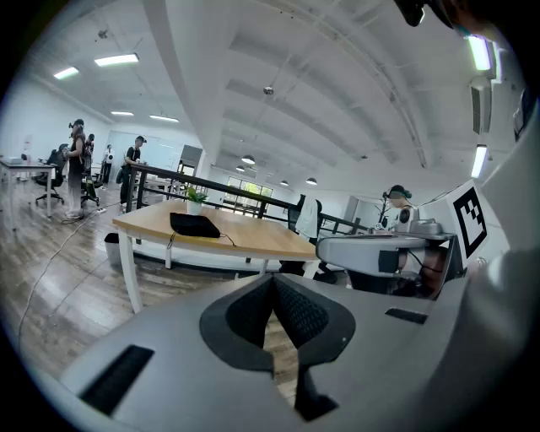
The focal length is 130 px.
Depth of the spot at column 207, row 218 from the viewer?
85 centimetres

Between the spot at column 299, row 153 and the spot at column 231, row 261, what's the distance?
509 centimetres

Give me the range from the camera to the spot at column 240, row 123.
387 centimetres

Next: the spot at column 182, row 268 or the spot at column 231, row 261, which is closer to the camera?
The spot at column 182, row 268

